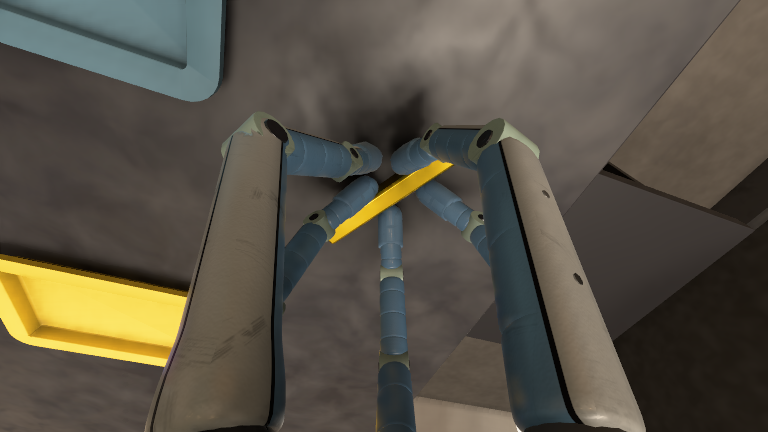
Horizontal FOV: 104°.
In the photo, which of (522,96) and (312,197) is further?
(312,197)

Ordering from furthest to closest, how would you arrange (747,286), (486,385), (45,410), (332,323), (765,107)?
(486,385) → (747,286) → (765,107) → (45,410) → (332,323)

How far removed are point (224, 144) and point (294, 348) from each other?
0.242 m

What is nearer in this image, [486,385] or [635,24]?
[635,24]

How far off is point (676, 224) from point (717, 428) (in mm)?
959

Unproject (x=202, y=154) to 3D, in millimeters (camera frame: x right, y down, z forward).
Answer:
(-102, -34, 170)

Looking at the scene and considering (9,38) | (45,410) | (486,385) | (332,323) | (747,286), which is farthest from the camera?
(486,385)

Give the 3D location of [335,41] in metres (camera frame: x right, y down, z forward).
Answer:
(-0.022, -0.080, 0.139)

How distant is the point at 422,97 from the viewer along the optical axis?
0.153 meters

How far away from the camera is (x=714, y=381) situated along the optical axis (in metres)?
1.024

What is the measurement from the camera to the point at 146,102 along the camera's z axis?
15.4 cm

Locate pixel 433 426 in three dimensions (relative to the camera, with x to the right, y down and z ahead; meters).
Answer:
(0.294, 1.250, 1.799)

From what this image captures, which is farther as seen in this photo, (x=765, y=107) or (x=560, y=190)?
(x=765, y=107)

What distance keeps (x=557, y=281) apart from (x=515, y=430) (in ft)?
8.139

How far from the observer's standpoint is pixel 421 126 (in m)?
0.161

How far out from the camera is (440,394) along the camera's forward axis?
190.0 centimetres

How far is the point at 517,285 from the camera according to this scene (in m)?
0.050

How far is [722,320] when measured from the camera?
104.6cm

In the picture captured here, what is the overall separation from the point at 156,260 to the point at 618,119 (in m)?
0.301

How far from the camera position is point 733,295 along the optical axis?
1037mm

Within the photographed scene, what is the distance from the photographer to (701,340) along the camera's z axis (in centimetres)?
108.5

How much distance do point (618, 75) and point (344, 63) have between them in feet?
0.437

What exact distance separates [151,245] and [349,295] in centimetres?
14.1
